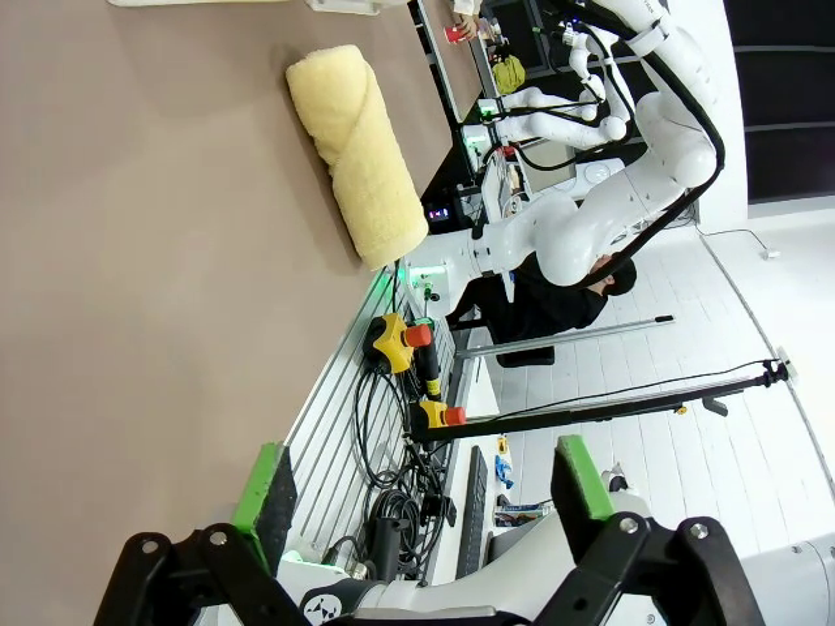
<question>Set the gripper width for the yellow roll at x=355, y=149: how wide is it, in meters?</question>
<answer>0.070 m</answer>
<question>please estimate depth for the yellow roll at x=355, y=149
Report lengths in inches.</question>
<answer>16.1 in</answer>
